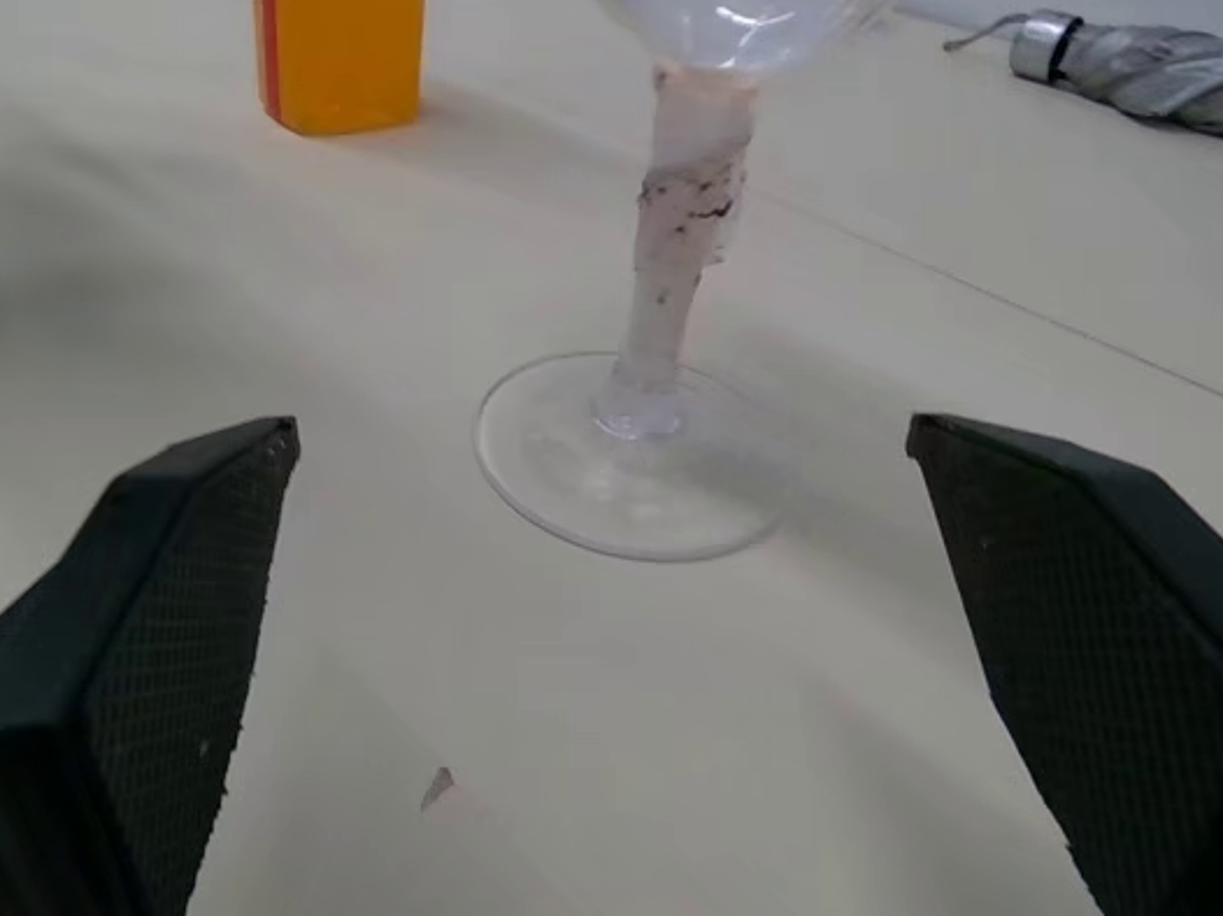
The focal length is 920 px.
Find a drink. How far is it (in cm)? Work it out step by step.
Position in the image: (342, 68)
Edges: (259, 45), (419, 45)
Apparent span = 419 - 259 = 160 px
True span: about 5.8 cm
Distance from the camera = focal length * true span / apparent span = 920 * 5.8 / 160 = 33.4 cm
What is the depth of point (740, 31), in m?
0.136
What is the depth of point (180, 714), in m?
0.070
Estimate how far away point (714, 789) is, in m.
0.131
